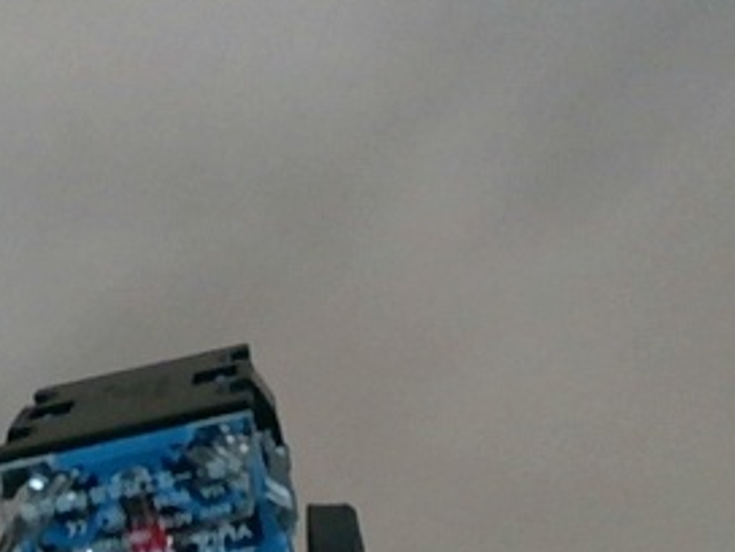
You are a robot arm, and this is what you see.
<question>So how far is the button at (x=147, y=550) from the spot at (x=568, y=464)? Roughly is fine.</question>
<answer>221 mm</answer>
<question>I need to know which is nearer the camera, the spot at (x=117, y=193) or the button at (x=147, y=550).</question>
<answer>the button at (x=147, y=550)</answer>
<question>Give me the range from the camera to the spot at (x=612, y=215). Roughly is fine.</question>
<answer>315 mm</answer>
